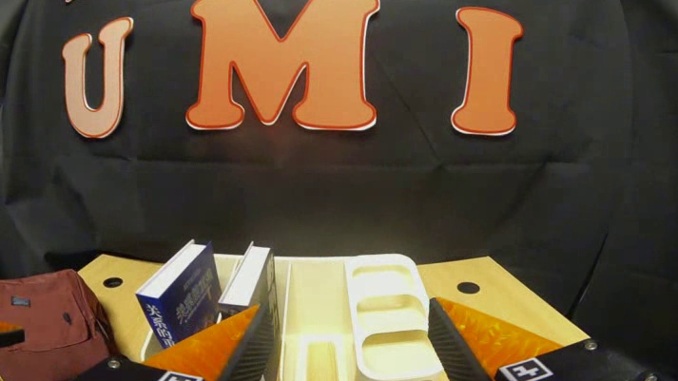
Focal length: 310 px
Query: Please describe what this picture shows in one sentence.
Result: The picture shows a wooden table holding books and cream-coloured containers, with a bag at the left, gripper fingers in the foreground and large letters on a black cloth backdrop.
Query: Let me know the depth of the point at (381, 327). Report lengths in millimeters. Format: JSON
Result: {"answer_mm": 320}
Query: Estimate the camera's range to the blue book at (181, 306). Report lengths in millimeters. Format: JSON
Result: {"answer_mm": 273}
Query: I'd like the distance from the camera to the spot at pixel (131, 57). Report lengths in millimeters. Format: JSON
Result: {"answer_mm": 476}
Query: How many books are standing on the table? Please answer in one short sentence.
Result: There are two books.
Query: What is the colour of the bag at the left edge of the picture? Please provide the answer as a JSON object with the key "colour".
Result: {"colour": "maroon"}
